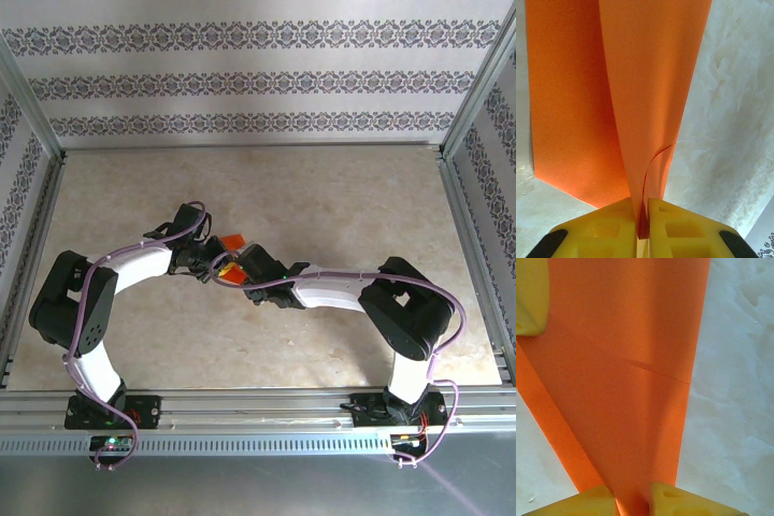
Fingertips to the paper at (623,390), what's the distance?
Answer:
4.5 cm
